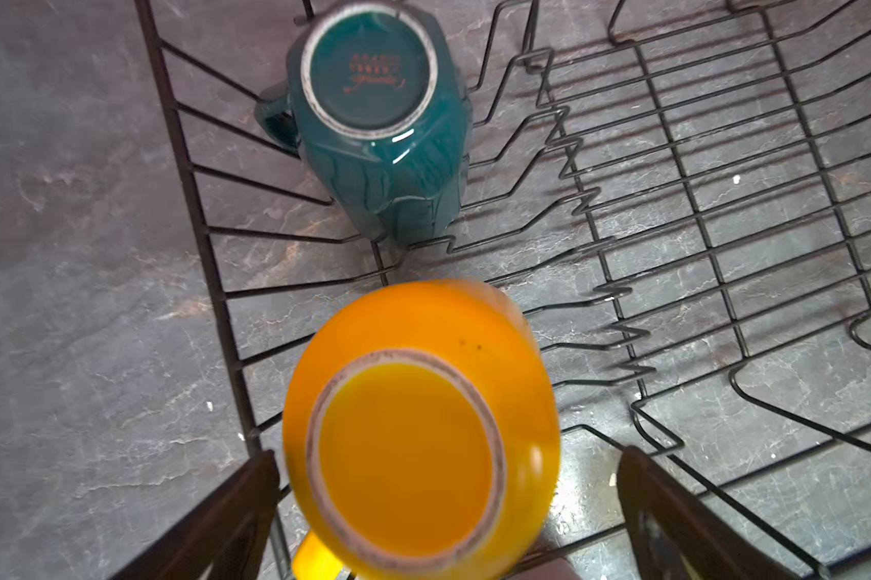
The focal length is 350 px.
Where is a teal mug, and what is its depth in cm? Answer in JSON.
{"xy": [380, 116], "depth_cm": 11.7}
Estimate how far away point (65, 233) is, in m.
0.238
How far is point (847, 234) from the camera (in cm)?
27.8
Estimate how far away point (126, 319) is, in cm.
23.6
